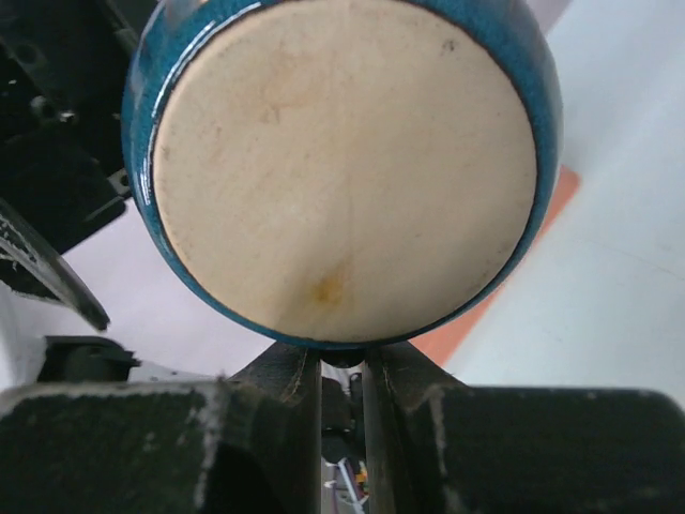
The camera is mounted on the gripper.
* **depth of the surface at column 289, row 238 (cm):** 7.5
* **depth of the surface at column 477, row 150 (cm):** 6.7
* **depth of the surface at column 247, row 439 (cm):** 4.4
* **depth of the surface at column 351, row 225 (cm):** 7.4
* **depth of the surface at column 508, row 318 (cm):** 50.3
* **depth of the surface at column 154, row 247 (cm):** 67.0
